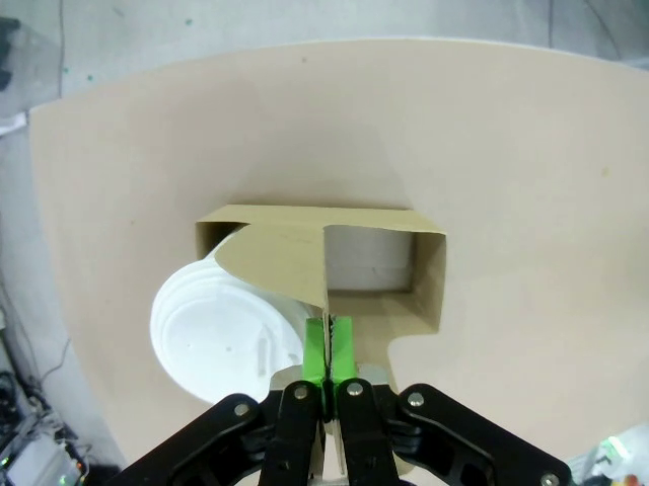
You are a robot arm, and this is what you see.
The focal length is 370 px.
Query: How much more depth does point column 52, row 75 have than point column 501, row 396? Roughly is fine.
Result: 65 centimetres
Query: Distance of point column 126, row 449 from camera < 20 centimetres?
Result: No
Query: Report the depth value at point column 257, row 436. Roughly is fine.
Result: 10 centimetres
Query: Tell me the distance from the viewpoint to point column 59, row 353. Roughly is fine.
Result: 132 centimetres
Query: Checking: how far is point column 373, row 125 from my camera right now? Roughly is fine.
Result: 32 centimetres
Query: What distance is point column 622, row 89 from the camera at? Roughly is fine.
Result: 31 centimetres
Query: How far apart are point column 126, row 449 and point column 501, row 396 in real space, point to point? Roughly is fine.
Result: 50 centimetres
